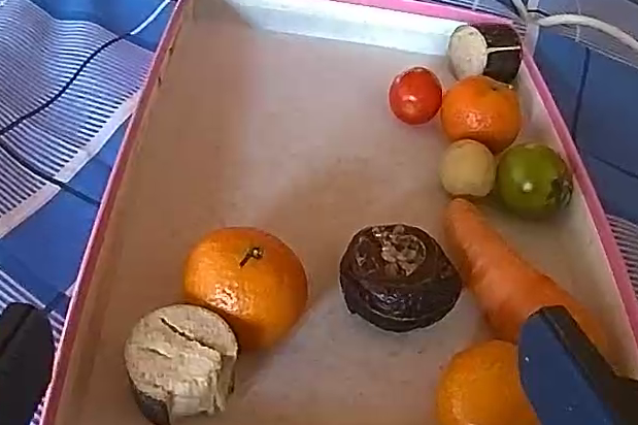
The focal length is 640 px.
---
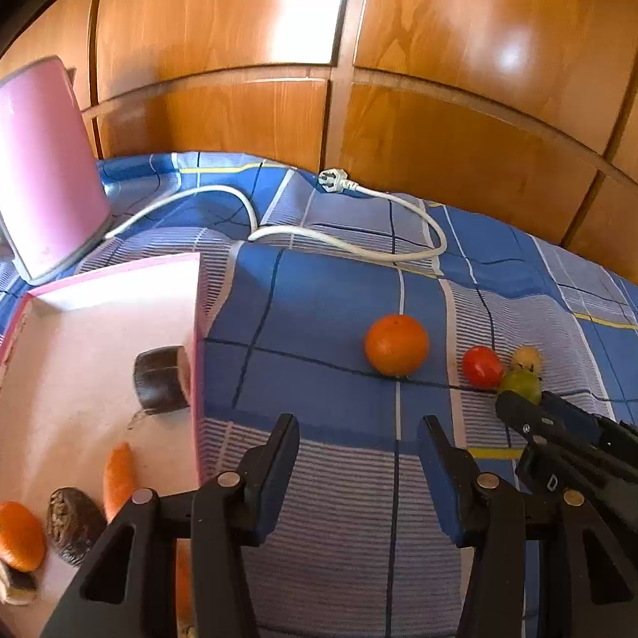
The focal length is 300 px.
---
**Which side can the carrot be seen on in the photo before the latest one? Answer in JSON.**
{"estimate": "right"}

